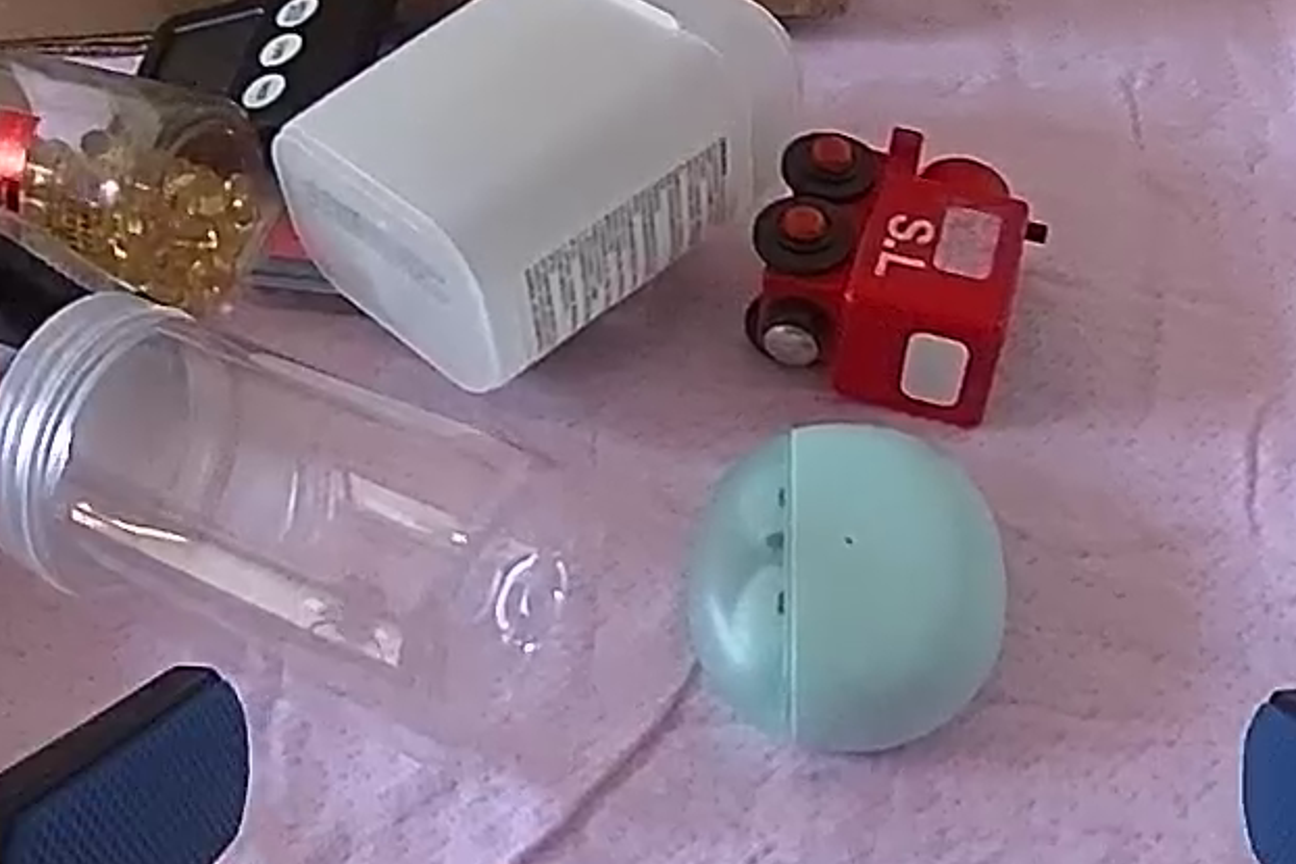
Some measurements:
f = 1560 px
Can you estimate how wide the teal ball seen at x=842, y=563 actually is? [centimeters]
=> 5.1 centimeters
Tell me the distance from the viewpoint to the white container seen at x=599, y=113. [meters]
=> 0.274 meters
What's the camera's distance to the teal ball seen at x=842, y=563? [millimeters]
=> 242 millimeters
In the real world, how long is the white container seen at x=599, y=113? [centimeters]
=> 9.6 centimeters
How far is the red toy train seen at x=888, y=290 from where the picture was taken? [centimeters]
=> 27.4 centimeters
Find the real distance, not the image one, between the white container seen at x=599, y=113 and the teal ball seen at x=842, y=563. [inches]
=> 3.6 inches
